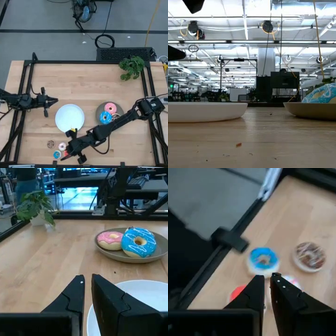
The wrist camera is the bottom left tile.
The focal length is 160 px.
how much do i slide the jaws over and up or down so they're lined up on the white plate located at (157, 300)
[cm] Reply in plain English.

The horizontal and vertical correction to target the white plate located at (157, 300) is 13.5 cm to the right and 11.3 cm down.

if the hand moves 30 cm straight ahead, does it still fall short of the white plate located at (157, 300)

nope

